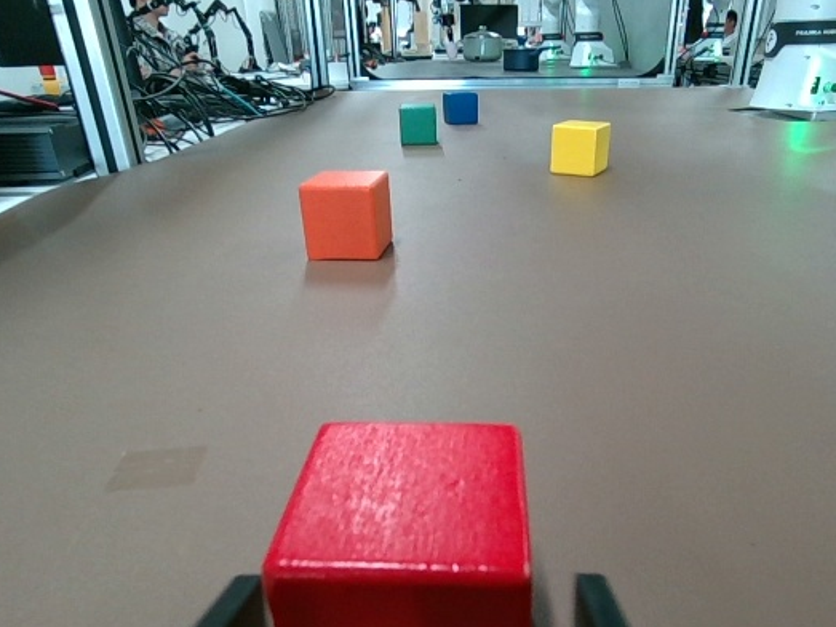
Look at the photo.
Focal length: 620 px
Tell me the end-effector-frame translation to the red block at column 397, row 563. Use m. Return JSON. Count right and up and forward as positive.
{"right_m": -0.001, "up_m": 0.030, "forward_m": -0.048}
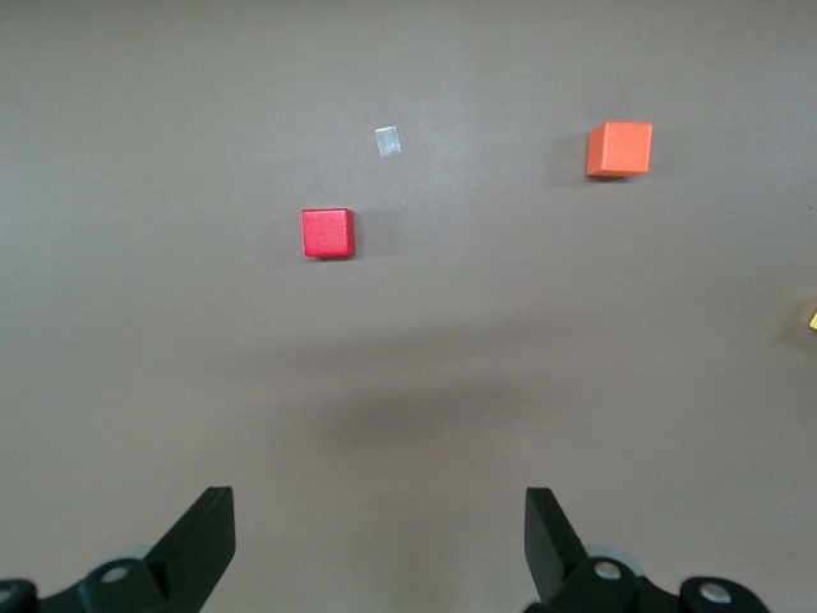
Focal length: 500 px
Tell me the end-effector-frame translation to the red block at column 327, row 229. Use m. Return JSON. Positive means right and up and forward.
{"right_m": -0.080, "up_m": 0.118, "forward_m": 0.369}
